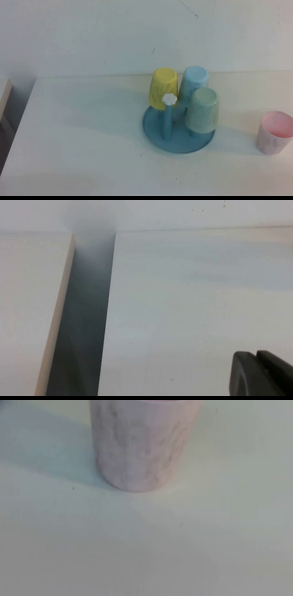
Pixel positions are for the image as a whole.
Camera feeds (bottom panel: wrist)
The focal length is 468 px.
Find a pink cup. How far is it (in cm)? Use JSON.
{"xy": [144, 415], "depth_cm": 29.5}
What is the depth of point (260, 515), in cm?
36.0
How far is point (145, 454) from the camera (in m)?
0.322
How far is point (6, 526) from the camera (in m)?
0.309
